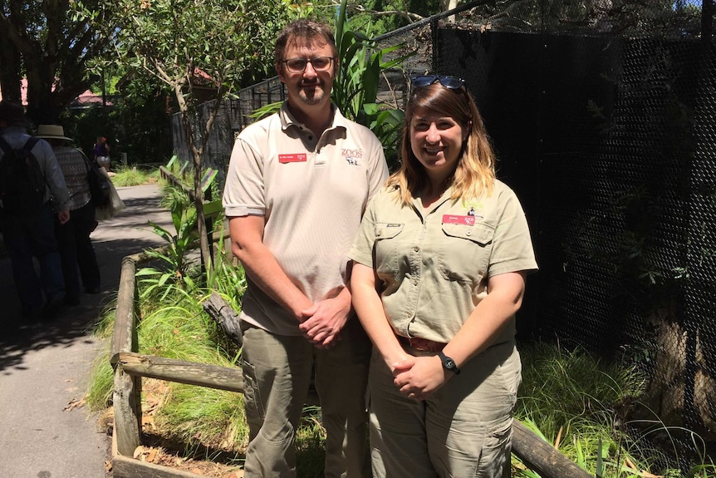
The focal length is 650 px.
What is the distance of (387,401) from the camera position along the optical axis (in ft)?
7.25

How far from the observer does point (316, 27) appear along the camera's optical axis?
2445 millimetres

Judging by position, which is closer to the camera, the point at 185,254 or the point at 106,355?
the point at 106,355

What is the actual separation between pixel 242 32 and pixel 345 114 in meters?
2.09

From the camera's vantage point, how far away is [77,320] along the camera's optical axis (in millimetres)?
6336

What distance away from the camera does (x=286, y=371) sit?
255 centimetres

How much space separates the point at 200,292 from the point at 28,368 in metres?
1.48

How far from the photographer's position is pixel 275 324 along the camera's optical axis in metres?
2.53

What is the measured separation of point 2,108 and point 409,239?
5.43 meters

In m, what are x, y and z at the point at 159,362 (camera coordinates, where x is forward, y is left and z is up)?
(3.58, 1.09, -0.67)

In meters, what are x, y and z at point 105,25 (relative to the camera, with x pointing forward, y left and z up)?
(6.61, 2.55, 2.16)

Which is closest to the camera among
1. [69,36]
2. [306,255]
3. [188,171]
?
[306,255]

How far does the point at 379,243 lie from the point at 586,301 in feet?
7.41

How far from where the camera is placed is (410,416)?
2180 millimetres

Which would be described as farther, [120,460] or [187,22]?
[187,22]

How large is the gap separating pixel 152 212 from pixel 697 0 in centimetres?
1297

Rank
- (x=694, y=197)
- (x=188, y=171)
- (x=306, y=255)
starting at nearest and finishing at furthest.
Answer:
(x=306, y=255) → (x=694, y=197) → (x=188, y=171)

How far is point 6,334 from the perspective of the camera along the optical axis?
596 cm

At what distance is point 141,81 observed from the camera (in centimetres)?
704

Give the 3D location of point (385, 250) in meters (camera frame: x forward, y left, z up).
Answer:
(2.20, -0.09, -0.04)

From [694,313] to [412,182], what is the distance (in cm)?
174

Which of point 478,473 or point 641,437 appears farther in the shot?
point 641,437

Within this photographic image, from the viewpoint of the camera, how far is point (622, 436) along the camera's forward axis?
3301 millimetres
